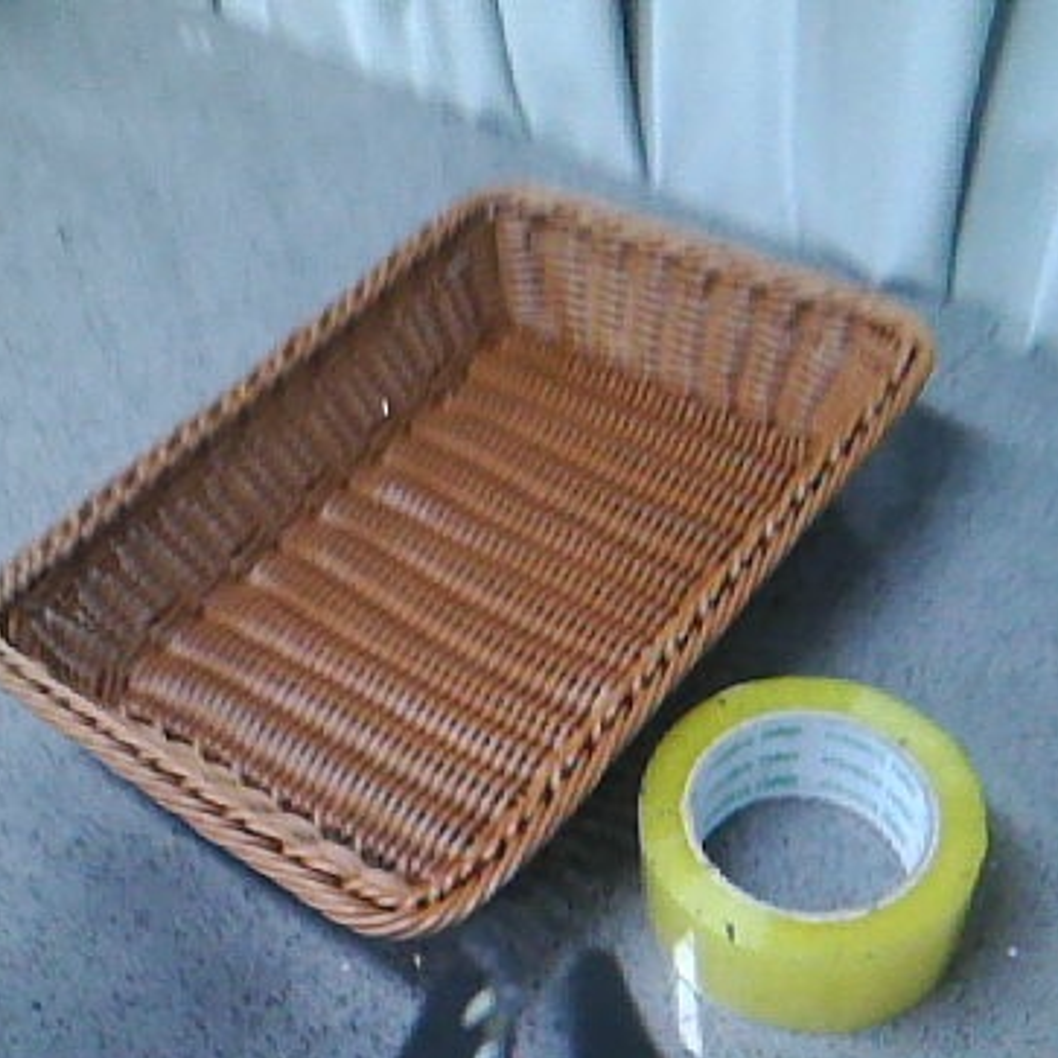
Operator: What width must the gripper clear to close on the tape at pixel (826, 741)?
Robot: Something like 107 millimeters.
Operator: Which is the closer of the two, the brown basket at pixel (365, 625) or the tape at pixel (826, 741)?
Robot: The closer one is the tape.
